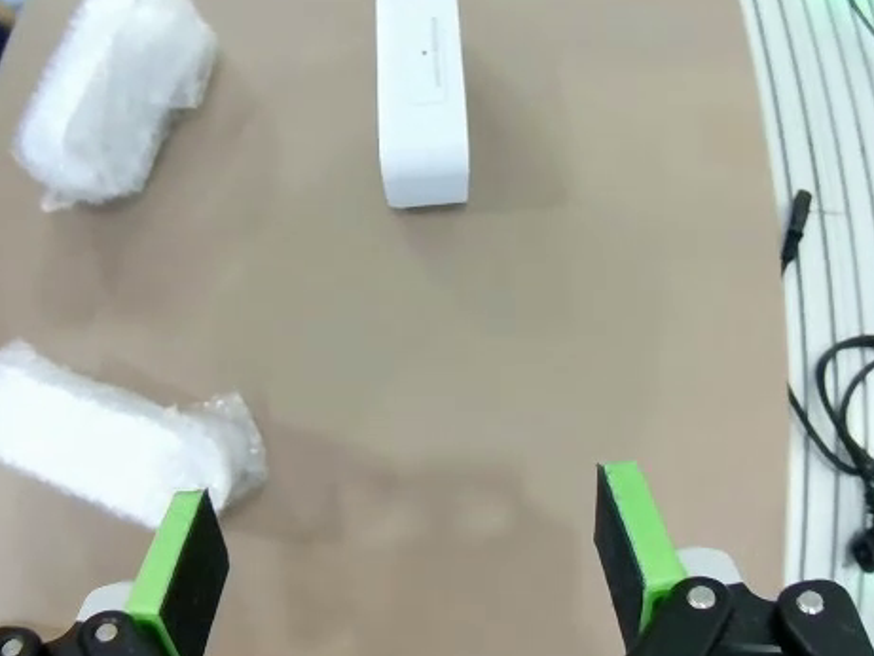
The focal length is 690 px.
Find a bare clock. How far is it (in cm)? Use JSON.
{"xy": [421, 90], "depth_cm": 36.0}
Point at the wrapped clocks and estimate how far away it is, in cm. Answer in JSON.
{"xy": [109, 442], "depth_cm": 32.1}
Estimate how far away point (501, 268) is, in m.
0.403
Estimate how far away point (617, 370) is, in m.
0.380
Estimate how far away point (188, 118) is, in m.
0.455
